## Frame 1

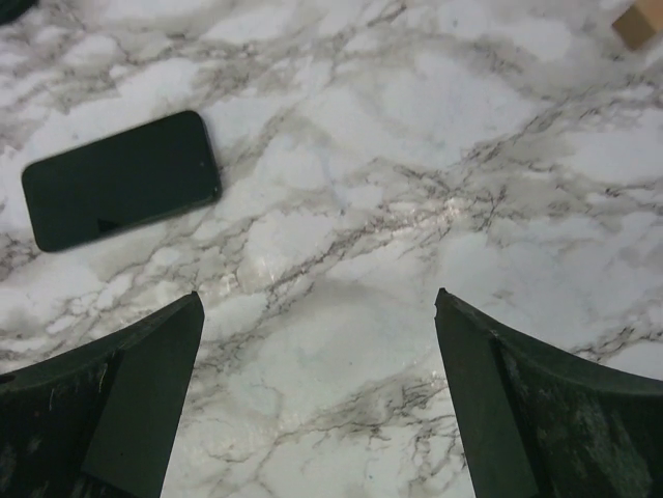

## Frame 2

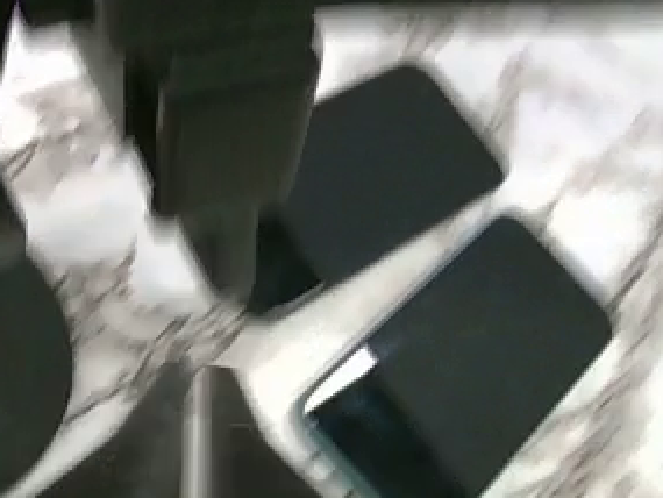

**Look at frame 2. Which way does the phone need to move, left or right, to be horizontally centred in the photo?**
left

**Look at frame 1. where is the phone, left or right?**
left

